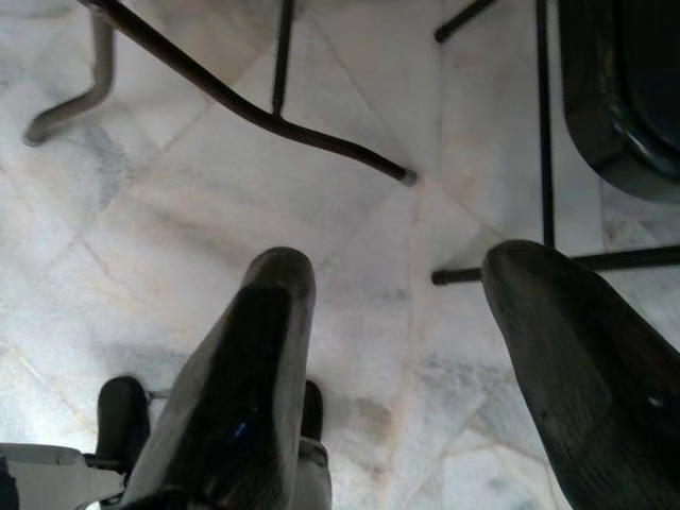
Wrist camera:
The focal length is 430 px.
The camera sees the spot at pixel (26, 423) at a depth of 61 cm.
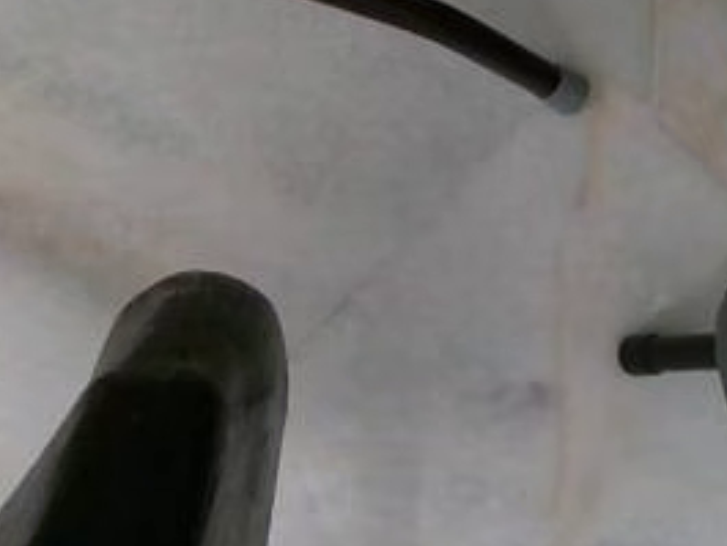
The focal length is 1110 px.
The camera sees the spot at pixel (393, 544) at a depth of 62 cm.
